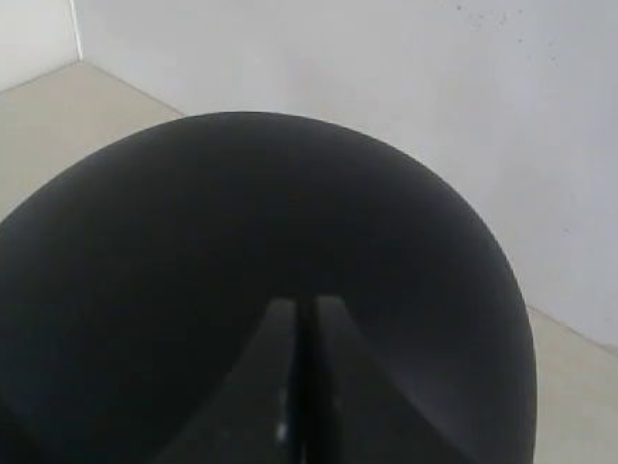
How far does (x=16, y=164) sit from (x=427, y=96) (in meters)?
0.526

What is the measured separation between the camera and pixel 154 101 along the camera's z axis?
0.996 meters

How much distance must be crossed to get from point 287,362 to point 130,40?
91.8 centimetres

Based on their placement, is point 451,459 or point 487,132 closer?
point 451,459

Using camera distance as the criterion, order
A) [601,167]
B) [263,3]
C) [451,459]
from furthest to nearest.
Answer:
[263,3] → [601,167] → [451,459]

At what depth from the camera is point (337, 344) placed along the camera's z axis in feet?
0.326

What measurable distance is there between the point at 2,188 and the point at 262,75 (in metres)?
0.339

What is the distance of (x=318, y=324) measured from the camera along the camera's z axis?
0.349 feet

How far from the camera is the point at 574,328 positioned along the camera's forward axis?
0.702 meters

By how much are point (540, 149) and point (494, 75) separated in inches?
3.02

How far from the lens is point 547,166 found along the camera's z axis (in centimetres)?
61.4

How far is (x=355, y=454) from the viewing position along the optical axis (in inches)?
2.93

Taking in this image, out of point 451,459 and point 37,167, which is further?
point 37,167

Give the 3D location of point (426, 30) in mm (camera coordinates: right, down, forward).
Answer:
(106, -181, 614)

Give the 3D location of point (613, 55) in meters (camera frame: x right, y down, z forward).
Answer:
(0.230, -0.133, 0.520)

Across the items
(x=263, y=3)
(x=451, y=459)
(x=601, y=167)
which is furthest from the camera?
(x=263, y=3)

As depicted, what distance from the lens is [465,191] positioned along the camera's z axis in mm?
693

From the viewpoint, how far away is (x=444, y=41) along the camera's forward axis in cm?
60.9

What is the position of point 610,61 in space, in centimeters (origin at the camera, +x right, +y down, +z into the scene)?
(22.9, -13.0, 52.4)

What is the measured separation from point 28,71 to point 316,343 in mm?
1006

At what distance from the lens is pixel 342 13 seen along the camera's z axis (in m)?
0.665

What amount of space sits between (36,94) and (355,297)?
0.922m

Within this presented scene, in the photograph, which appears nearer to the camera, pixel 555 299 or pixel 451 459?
pixel 451 459
